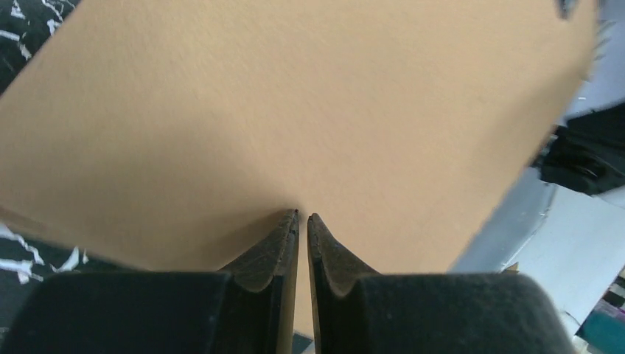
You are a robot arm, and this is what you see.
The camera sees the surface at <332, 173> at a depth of 6.9 in.
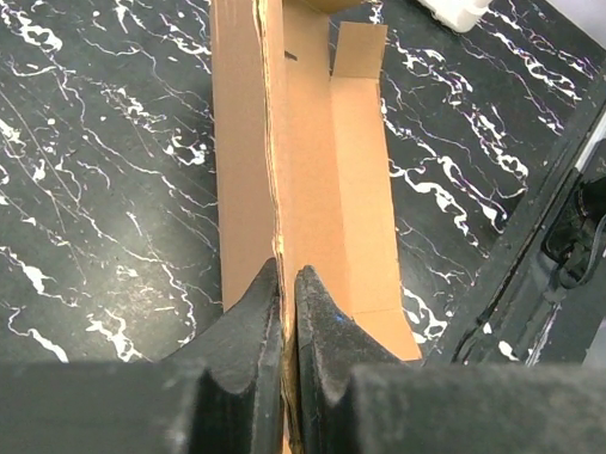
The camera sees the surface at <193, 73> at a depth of 22.0 in.
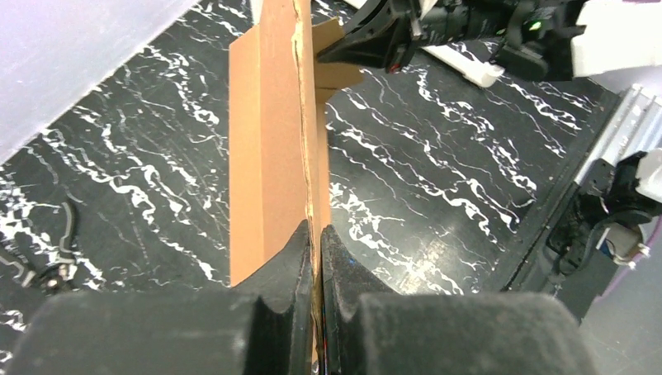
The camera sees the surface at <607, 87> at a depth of 27.8 in.
